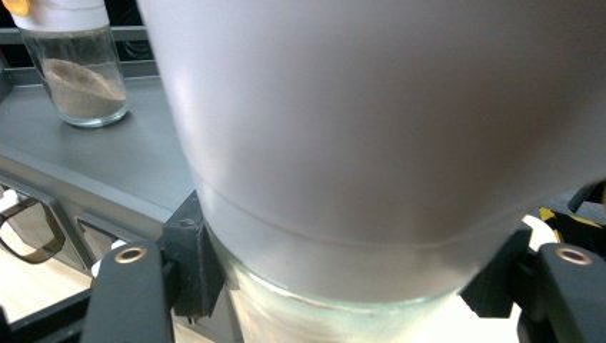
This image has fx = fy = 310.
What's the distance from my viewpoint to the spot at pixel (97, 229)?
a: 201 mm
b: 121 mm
a
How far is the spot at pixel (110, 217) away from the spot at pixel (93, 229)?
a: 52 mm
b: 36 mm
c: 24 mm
c
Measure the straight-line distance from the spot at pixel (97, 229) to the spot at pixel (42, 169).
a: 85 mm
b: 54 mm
b
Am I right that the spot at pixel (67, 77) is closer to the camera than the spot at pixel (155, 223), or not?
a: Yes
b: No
b
